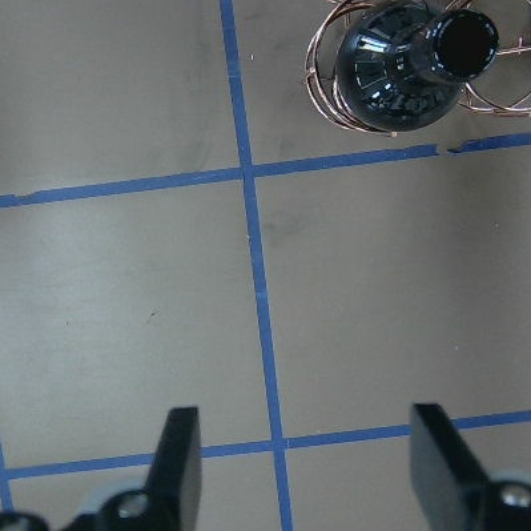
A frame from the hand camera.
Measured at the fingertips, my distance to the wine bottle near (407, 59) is 0.189 m.
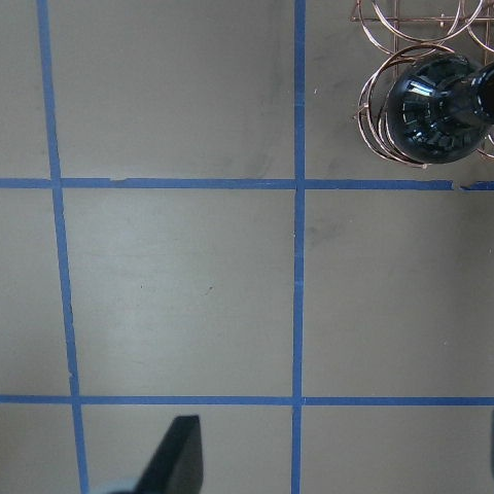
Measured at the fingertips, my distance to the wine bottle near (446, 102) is 0.188 m.
